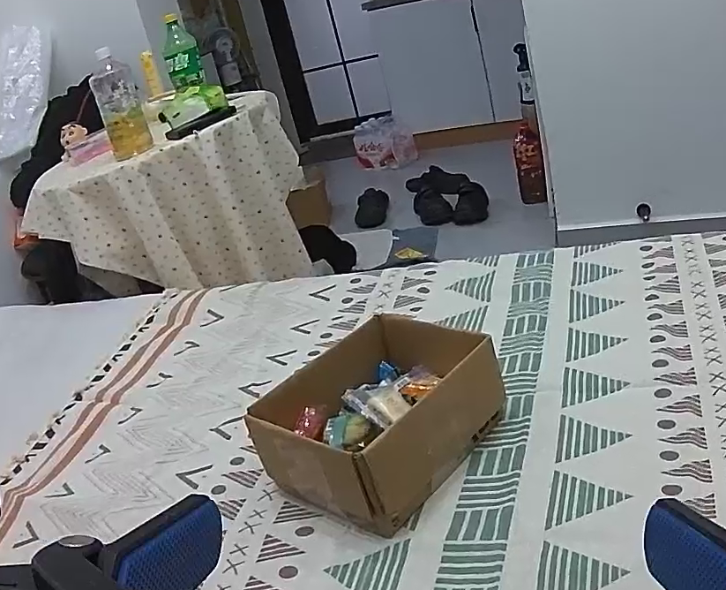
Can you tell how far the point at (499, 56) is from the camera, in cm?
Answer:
277.1 cm.
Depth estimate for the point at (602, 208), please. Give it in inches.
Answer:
71.3 in.
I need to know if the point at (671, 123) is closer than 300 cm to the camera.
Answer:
Yes.
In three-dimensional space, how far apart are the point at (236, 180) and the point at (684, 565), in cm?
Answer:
126.6 cm.
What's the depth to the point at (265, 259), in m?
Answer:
1.379 m.
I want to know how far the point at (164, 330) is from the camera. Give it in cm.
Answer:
104.9 cm.
